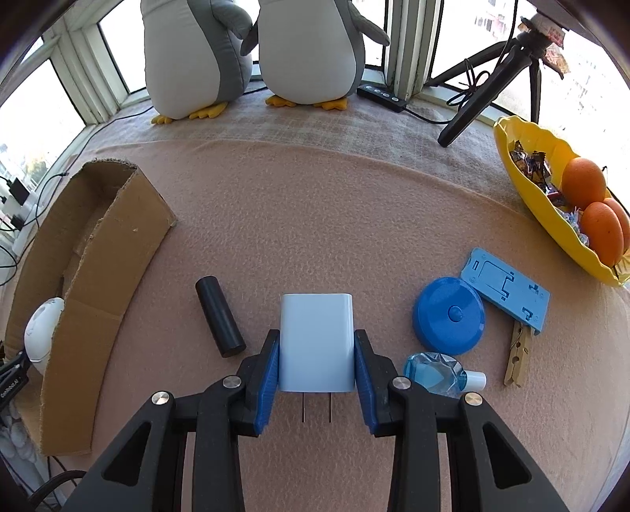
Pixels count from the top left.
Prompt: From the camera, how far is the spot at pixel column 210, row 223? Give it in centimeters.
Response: 18.2cm

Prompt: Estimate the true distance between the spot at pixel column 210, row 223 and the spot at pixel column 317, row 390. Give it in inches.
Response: 6.0in

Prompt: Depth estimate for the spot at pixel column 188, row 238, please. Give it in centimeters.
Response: 17.7cm

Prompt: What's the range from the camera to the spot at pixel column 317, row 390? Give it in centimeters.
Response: 9.8cm

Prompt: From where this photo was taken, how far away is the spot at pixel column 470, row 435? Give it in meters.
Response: 0.047m

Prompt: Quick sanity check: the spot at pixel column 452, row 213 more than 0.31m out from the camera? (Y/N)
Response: N

